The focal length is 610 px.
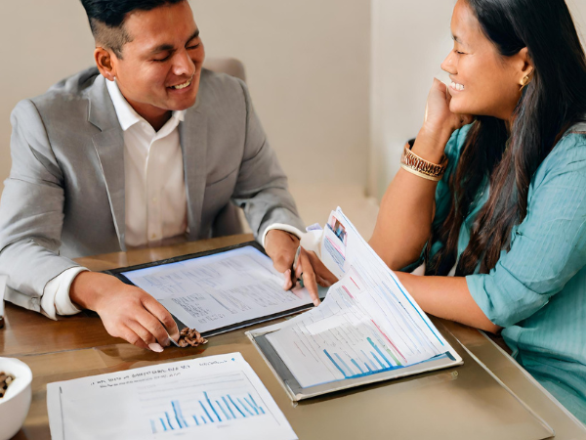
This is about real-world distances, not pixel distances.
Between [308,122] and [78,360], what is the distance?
2.47m

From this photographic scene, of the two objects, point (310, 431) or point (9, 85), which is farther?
point (9, 85)

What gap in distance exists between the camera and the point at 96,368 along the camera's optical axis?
911mm

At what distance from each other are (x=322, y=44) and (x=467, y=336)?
2.37 metres

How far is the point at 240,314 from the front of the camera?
1.06 metres

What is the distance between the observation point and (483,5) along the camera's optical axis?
1022mm

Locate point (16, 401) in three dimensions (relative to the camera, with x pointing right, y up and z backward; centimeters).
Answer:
(-33, -22, -72)

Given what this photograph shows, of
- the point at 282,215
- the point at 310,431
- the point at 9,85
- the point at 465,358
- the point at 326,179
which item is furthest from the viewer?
the point at 326,179

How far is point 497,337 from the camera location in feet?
3.43

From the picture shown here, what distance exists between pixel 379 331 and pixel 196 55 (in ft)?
2.61

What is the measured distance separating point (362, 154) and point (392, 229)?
2.19 metres

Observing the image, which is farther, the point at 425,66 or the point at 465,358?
the point at 425,66

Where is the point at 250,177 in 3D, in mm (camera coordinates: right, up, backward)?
(-116, 116, -1654)

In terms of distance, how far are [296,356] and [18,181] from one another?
777 millimetres

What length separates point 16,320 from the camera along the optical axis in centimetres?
108

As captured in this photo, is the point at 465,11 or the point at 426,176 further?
the point at 426,176

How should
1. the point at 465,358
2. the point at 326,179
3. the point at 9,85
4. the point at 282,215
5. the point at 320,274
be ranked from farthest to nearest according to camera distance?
the point at 326,179, the point at 9,85, the point at 282,215, the point at 320,274, the point at 465,358

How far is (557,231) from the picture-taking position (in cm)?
95

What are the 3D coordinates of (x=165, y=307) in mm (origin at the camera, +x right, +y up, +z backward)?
(-230, -158, -1096)

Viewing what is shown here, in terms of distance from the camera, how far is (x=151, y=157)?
1.49 meters

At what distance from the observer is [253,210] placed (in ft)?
5.08

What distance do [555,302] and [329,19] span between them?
7.73 ft

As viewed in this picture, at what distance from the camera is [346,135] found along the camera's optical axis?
3.36 meters
